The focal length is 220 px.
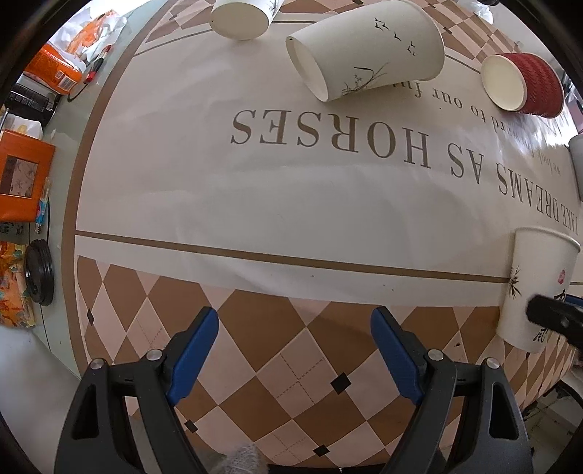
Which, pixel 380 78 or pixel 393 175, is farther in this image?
pixel 393 175

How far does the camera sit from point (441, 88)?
5.03 inches

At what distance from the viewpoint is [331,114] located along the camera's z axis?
0.441 ft

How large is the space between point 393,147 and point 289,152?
7.2 centimetres

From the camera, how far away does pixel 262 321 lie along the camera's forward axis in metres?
0.138

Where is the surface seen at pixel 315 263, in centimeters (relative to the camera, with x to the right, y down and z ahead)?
(1.4, 1.0, 13.6)

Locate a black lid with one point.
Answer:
(38, 272)

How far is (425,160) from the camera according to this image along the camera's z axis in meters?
0.131

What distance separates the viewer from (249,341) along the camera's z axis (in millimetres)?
139

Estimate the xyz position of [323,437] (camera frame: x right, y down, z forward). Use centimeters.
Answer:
(2.6, 16.0, 13.6)

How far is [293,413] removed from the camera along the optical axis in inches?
5.40

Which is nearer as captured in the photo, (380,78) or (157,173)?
(380,78)

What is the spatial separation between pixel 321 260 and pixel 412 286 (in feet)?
0.212

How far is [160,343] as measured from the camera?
143mm

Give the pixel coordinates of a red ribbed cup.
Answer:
[521,85]

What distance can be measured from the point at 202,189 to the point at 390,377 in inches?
7.44

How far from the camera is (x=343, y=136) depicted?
0.134 metres

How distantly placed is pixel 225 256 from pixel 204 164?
0.215 ft
